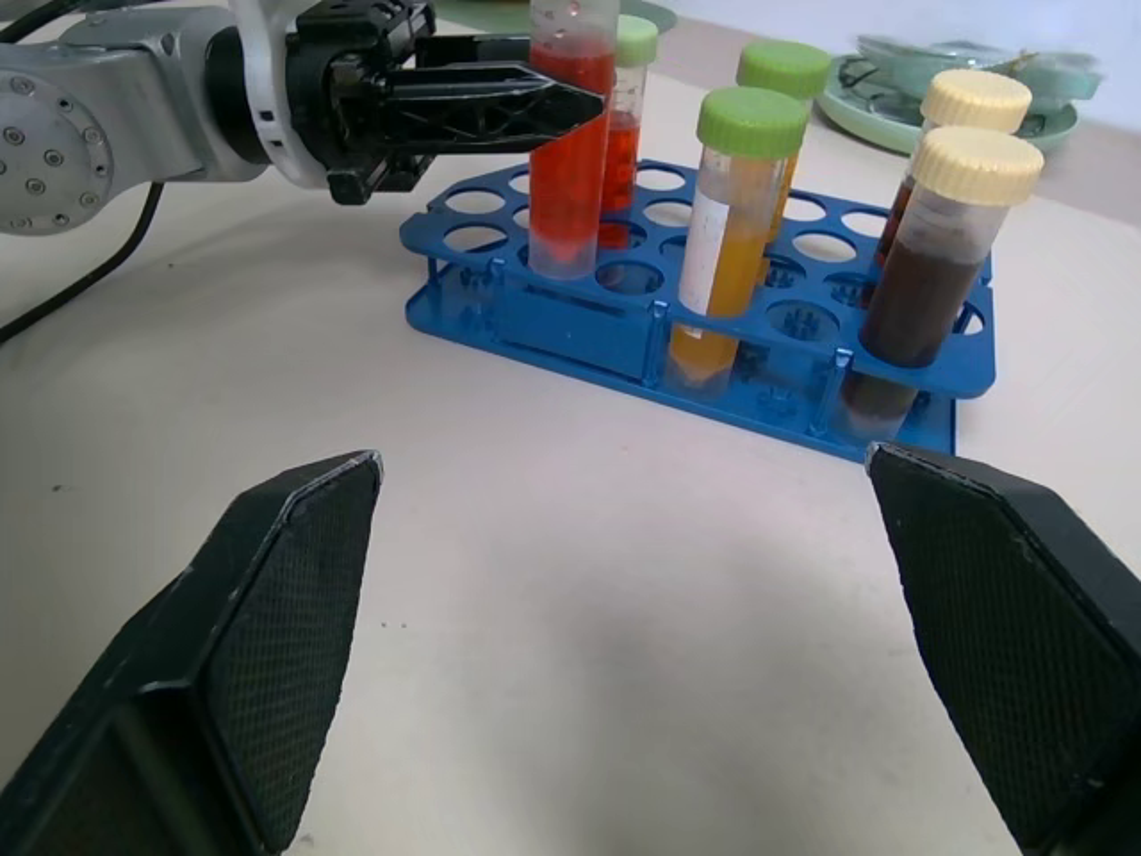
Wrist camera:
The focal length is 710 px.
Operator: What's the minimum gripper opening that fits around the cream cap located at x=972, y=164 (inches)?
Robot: ~1.3 in
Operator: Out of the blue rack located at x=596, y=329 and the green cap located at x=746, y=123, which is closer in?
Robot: The green cap
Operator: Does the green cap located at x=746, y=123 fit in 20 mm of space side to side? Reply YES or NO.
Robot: NO
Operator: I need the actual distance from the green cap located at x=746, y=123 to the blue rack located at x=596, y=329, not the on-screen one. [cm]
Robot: ~9.5 cm
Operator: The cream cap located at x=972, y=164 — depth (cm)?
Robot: ~20.4 cm
